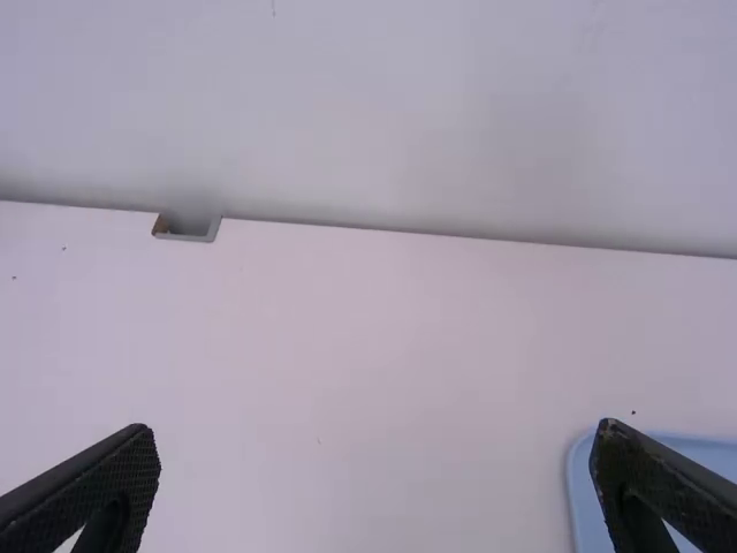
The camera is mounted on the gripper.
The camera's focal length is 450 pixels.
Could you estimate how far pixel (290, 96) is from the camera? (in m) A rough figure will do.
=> 0.36 m.
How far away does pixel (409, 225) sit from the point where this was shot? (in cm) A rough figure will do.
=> 47 cm.
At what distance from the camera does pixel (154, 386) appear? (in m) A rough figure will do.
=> 0.37 m.
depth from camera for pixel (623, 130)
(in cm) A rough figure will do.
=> 35 cm.
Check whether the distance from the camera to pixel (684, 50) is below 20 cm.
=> No.
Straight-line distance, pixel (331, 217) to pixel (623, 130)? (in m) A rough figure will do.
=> 0.27 m.
